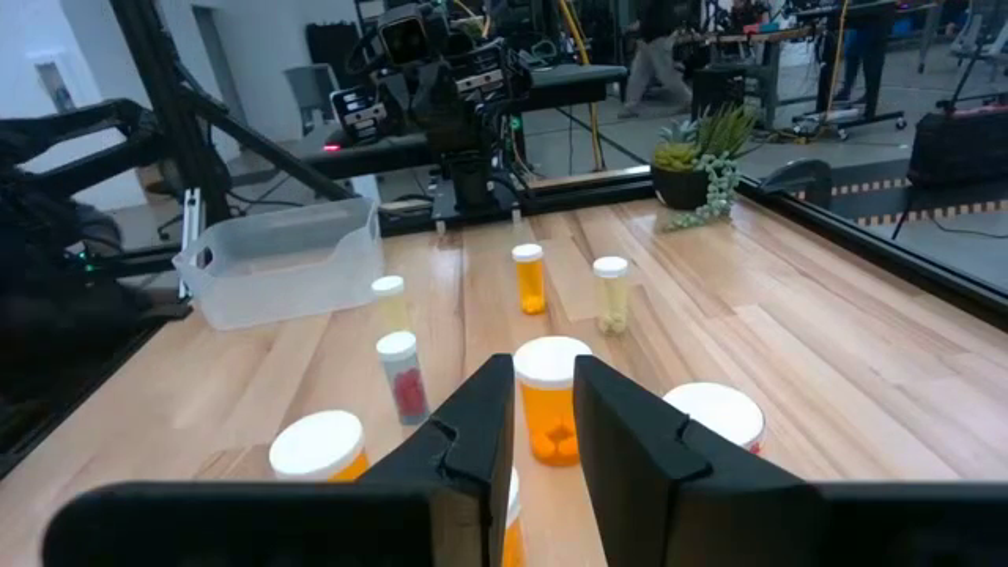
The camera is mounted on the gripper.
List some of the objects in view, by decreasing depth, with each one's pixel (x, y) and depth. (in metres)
potted succulent plant: [693, 163], 0.660 m
clear plastic bin: [320, 259], 0.648 m
clear bottle with yellow contents: [528, 259], 0.462 m
clear bottle with yellow contents: [610, 271], 0.401 m
clear bottle with red contents: [397, 352], 0.331 m
orange pill bottle: [544, 366], 0.285 m
clear bottle with yellow contents: [325, 446], 0.248 m

